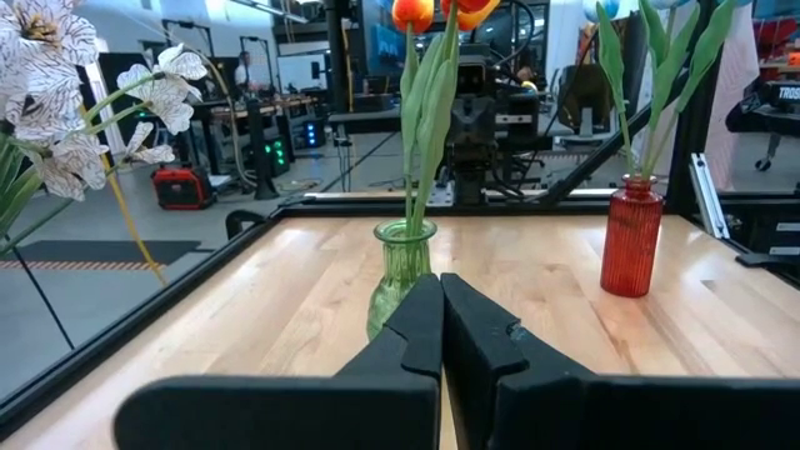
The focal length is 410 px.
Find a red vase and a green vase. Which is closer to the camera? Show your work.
Red vase: pixel (634, 211), depth: about 44.0 cm
Green vase: pixel (406, 255), depth: about 31.3 cm
Depths: 31.3 < 44.0
Closer to the camera: green vase
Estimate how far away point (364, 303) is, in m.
0.480
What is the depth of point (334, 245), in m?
0.654
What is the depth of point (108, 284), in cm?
246.5
